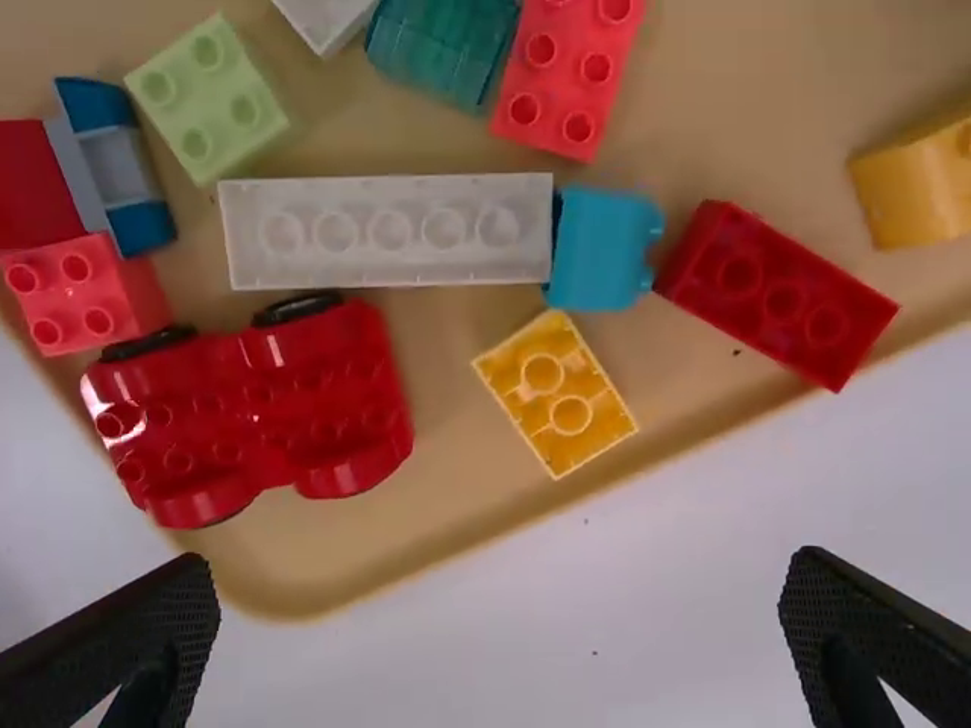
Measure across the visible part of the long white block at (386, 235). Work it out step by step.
Physical size ≈ 3.3 cm
Edges: (385, 176), (387, 287)
Size in the image = √((387 − 385)² + (287 − 176)²) = 111 px
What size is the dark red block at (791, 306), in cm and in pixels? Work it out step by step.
Physical size ≈ 6.8 cm
Edges: (680, 238), (867, 353)
Size in the image = √((867 − 680)² + (353 − 238)²) = 220 px
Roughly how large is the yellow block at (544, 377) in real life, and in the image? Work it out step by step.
Physical size ≈ 4.7 cm
Edges: (517, 334), (596, 457)
Size in the image = √((596 − 517)² + (457 − 334)²) = 146 px
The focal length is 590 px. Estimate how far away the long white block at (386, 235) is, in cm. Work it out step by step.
Depth = focal length × physical size ÷ size in the image = 590 × 3.3 ÷ 111 = 17.5 cm
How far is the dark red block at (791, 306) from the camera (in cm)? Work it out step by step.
Depth = focal length × physical size ÷ size in the image = 590 × 6.8 ÷ 220 = 18.2 cm
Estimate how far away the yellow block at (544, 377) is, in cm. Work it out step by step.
Depth = focal length × physical size ÷ size in the image = 590 × 4.7 ÷ 146 = 19.0 cm
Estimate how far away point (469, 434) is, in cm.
21.1
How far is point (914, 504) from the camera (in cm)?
22.7
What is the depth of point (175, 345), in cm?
17.9
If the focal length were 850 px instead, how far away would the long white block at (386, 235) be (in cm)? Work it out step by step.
Depth = focal length × physical size ÷ size in the image = 850 × 3.3 ÷ 111 = 25.3 cm
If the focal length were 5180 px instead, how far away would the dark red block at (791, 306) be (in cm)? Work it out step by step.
Depth = focal length × physical size ÷ size in the image = 5180 × 6.8 ÷ 220 = 160.1 cm
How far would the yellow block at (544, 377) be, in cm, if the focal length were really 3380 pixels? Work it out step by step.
Depth = focal length × physical size ÷ size in the image = 3380 × 4.7 ÷ 146 = 108.8 cm
